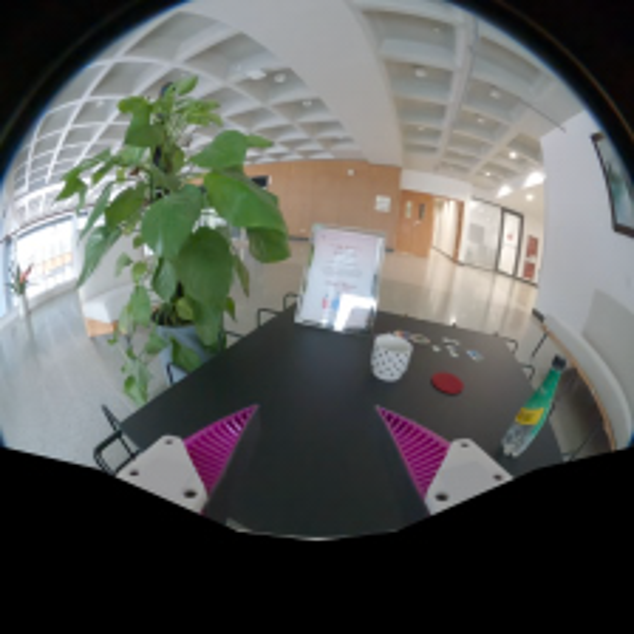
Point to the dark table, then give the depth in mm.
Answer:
[298, 411], 429 mm

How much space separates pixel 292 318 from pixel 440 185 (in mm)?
7132

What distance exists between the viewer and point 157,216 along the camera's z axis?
42.7cm

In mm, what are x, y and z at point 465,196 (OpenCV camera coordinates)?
(4258, -3433, 5530)

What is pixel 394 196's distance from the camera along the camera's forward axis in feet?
20.29

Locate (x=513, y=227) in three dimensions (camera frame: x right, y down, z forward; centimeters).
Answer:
(565.7, -254.6, 502.2)

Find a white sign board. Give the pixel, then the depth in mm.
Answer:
(343, 275), 766 mm

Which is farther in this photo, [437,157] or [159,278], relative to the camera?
[437,157]

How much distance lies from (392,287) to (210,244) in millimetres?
3388

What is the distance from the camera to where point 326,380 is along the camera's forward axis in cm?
52.9

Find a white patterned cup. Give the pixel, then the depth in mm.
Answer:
[392, 358], 513 mm

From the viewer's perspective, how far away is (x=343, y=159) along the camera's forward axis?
6.26 metres

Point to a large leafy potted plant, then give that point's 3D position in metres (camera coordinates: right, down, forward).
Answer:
(176,222), at (-0.282, -0.189, 0.413)

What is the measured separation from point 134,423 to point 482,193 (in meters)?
7.92

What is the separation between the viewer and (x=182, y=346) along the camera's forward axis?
67.1 centimetres

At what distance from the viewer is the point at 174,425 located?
339 millimetres

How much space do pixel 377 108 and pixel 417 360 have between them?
4.24m

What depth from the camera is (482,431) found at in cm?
37.5

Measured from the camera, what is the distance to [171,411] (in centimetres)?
36.9

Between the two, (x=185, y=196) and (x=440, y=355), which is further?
(x=440, y=355)

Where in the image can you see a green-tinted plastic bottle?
(530, 408)

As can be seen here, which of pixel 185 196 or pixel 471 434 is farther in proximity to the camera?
pixel 185 196
